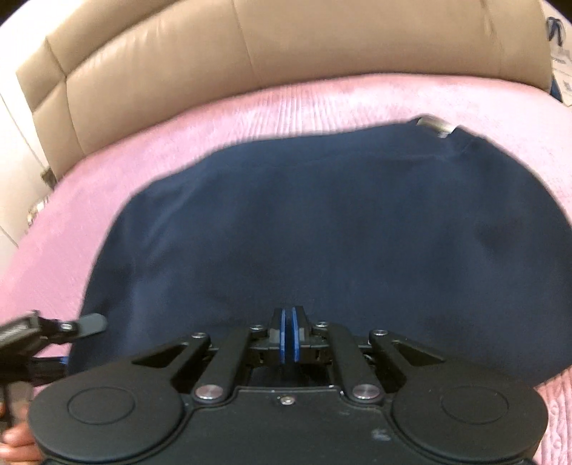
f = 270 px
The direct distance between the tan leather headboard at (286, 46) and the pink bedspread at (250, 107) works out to 19 centimetres.
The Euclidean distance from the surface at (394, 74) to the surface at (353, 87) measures 16 centimetres.
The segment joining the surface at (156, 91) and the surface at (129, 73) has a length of 11 centimetres.
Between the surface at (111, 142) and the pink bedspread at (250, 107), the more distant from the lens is the surface at (111, 142).
